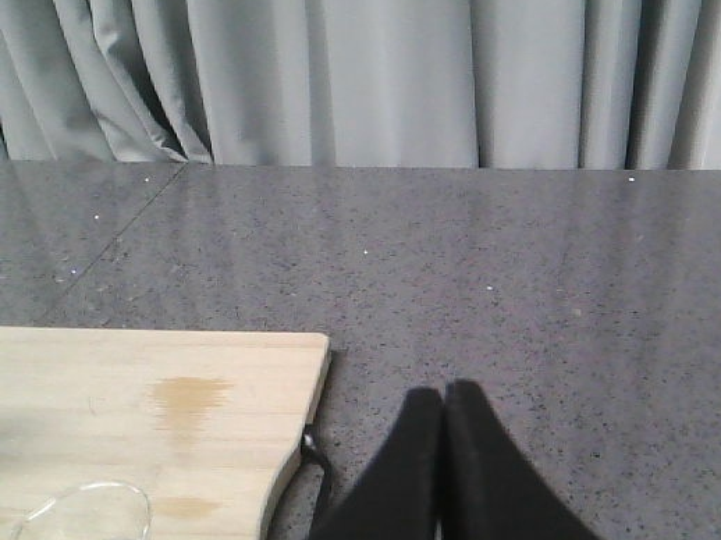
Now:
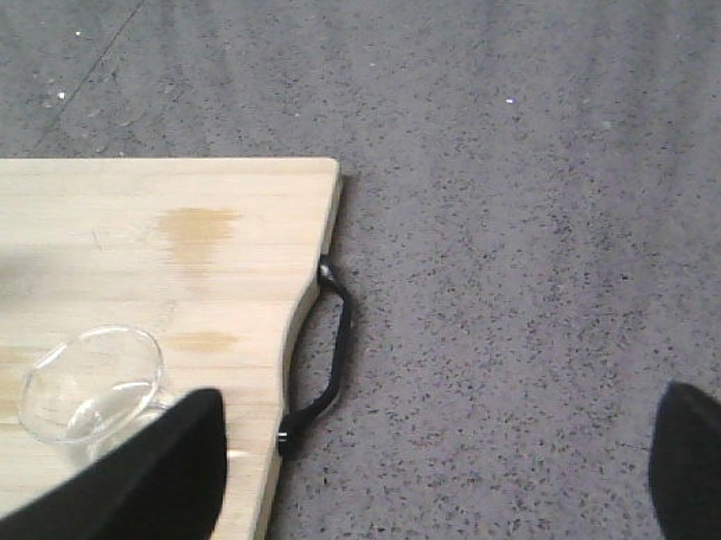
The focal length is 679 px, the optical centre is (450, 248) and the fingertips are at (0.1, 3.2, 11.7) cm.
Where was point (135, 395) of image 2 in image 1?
out of view
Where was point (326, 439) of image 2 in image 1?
out of view
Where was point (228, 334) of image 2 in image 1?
[210, 500]
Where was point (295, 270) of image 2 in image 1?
[280, 439]
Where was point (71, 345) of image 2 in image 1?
[63, 499]
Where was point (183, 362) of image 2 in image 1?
[161, 527]
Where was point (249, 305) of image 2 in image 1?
[233, 472]
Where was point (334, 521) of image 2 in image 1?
out of view
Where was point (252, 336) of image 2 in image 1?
[233, 502]
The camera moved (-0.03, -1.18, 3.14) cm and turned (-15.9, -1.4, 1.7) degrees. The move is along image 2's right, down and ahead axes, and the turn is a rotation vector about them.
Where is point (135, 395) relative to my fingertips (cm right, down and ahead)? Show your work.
In image 1: out of view, so can't triangulate
Estimated depth: about 29.4 cm
Right of the camera: about -13.5 cm
Down from the camera: about 6.3 cm
From the fingertips = (right, down, depth) - fingertips = (-13.5, 6.3, 29.4) - (0.1, 3.2, 11.7) = (-13.6, 3.1, 17.7) cm
Between the fingers? no
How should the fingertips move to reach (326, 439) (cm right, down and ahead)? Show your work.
In image 1: out of view, so can't triangulate
Estimated depth: about 30.4 cm
Right of the camera = (x - centre x) * depth / focal length = (326 - 450) * 30.4 / 679 = -5.6 cm
Down from the camera = (y - centre y) * depth / focal length = (439 - 248) * 30.4 / 679 = 8.6 cm
From the fingertips = (right, down, depth) - fingertips = (-5.6, 8.6, 30.4) - (0.1, 3.2, 11.7) = (-5.7, 5.4, 18.7) cm
Between the fingers? no
